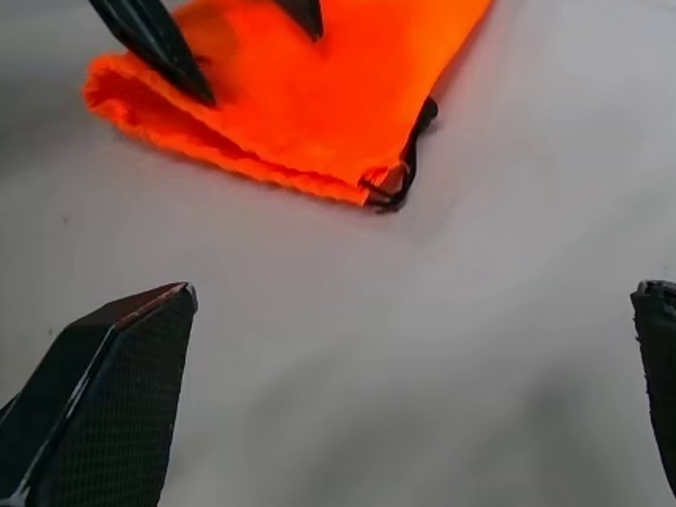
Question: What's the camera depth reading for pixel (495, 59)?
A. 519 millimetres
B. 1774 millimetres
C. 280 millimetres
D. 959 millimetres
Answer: C.

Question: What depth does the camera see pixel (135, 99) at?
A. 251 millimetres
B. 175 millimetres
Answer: A.

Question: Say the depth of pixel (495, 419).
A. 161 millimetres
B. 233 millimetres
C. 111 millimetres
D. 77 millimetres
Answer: A.

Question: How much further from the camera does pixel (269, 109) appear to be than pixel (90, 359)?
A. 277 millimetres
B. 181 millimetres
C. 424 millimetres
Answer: B.

